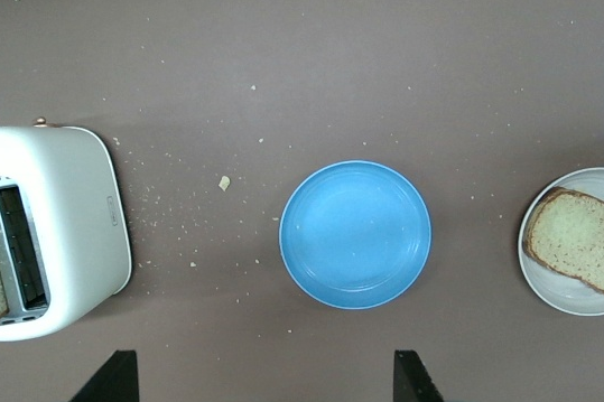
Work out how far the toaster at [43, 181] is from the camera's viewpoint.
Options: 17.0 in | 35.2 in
17.0 in
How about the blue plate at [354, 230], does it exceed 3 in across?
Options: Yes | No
Yes
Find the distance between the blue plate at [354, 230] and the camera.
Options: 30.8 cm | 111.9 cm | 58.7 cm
58.7 cm
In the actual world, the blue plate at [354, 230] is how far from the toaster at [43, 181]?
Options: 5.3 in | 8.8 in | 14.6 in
14.6 in
